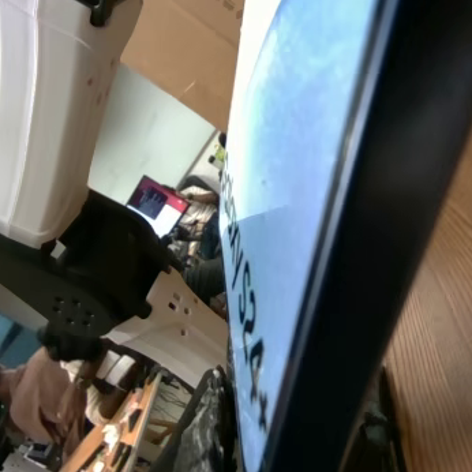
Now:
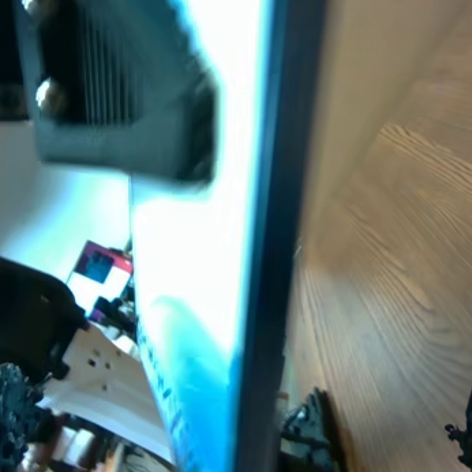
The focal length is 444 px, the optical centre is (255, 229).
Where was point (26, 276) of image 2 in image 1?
[114, 210]
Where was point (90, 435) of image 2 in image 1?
[132, 362]
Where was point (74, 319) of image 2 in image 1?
[157, 261]
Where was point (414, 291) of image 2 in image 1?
out of view
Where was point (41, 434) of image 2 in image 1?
[88, 353]
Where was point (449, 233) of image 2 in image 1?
out of view
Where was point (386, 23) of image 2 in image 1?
out of view
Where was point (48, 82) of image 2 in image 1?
moved
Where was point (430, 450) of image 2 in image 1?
out of view
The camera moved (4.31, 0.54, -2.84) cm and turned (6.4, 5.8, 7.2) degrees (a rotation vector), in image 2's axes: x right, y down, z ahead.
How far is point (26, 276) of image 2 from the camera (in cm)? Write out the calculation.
Same point in image 1: (114, 210)
Lens distortion: small
With the camera's turn undone = (114, 210) rotated by (-6.4, -5.8, -7.2) degrees = (64, 281)
Disparity in x = 64 - 26 = 38 px
Pixels from centre = 64 - 255 = -191 px
Depth = (focal length × move right - pixels from centre × move ahead) / disparity = (444 × 4.31 - (-191) × (-2.84)) / 38 = (1913.64 - 542.44) / 38 = 1371.2 / 38 = 36.1 cm
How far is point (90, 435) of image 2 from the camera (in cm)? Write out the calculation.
Same point in image 1: (132, 362)
Lens distortion: small
With the camera's turn undone = (132, 362) rotated by (-6.4, -5.8, -7.2) degrees = (98, 442)
Disparity in x = 98 - 90 = 8 px, too small to triangulate
Depth ≈ 178.3 cm
